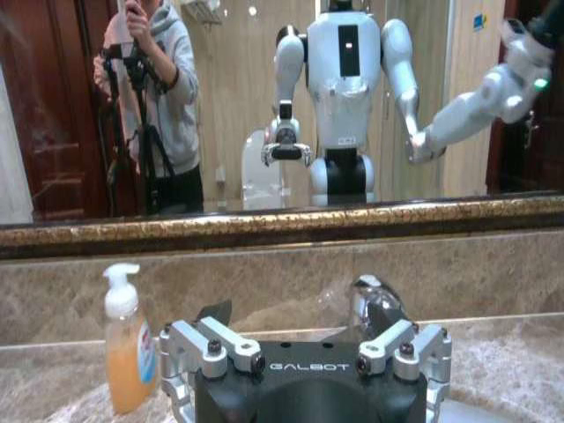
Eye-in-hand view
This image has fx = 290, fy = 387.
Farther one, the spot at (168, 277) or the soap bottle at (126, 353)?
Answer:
the spot at (168, 277)
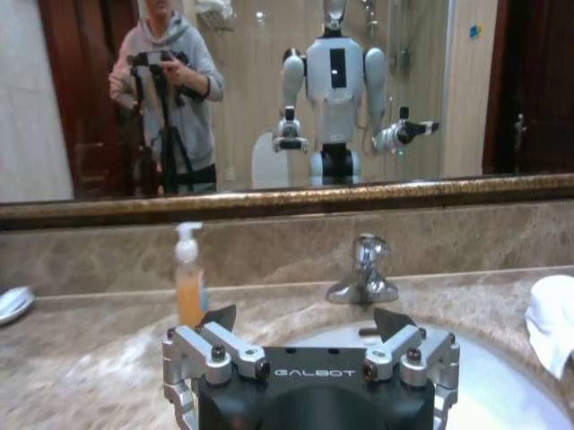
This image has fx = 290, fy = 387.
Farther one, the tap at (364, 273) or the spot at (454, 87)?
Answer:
the spot at (454, 87)
